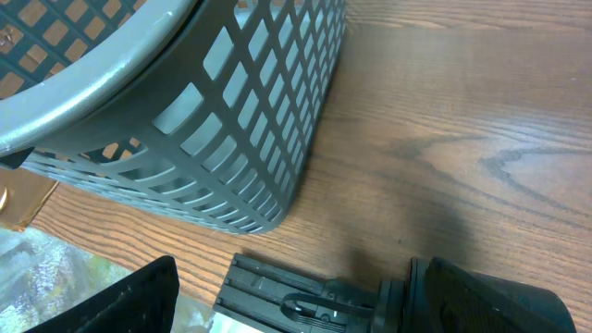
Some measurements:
<question>quick q: the spot at (415, 59) farther from cam than the spot at (68, 111)?</question>
<answer>Yes</answer>
<question>Looking at this photo, what's the depth of the spot at (573, 63)? Use a full sentence.</question>
<answer>The spot at (573, 63) has a depth from the camera of 35.6 centimeters.</answer>
<question>How far off is the spot at (157, 289) from whoever took this picture? Use a full sentence.</question>
<answer>Seen from the camera, the spot at (157, 289) lies at a depth of 8.7 centimeters.</answer>
<question>Which has more distance from the camera: the spot at (195, 20) or the spot at (511, 133)? Use a full sentence.</question>
<answer>Checking the spot at (511, 133) against the spot at (195, 20), the farther from the camera turns out to be the spot at (511, 133).</answer>
